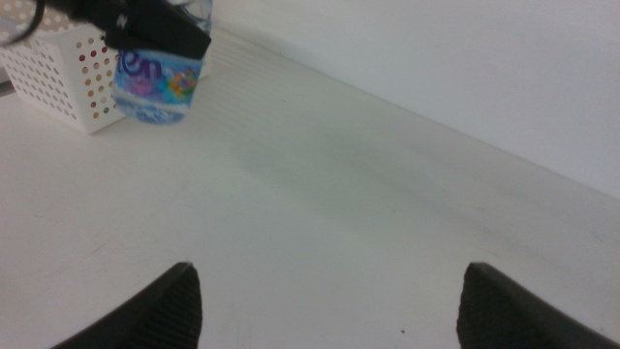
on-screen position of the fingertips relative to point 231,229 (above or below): below
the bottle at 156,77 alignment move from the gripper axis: left by 121 mm / up by 29 mm
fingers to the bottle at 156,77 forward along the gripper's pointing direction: 230 mm
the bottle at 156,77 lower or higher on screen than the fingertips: higher
